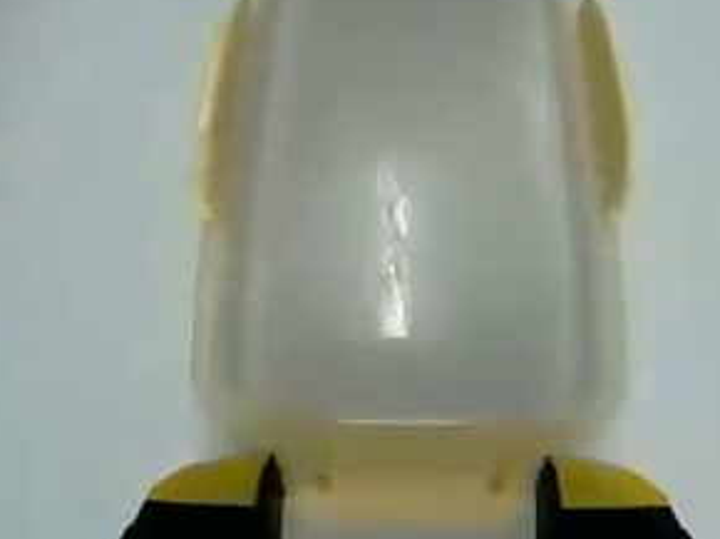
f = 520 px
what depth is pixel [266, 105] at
5.8 inches from the camera.
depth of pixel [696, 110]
It's 5.5 inches away.
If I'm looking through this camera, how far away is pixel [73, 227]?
The camera is 5.7 inches from pixel [73, 227].
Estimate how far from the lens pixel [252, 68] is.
About 6.0 inches.
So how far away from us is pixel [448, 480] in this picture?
Roughly 4.7 inches from the viewpoint.
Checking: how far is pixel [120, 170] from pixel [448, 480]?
It's about 5.0 inches.
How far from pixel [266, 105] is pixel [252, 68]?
Somewhere around 0.6 inches.
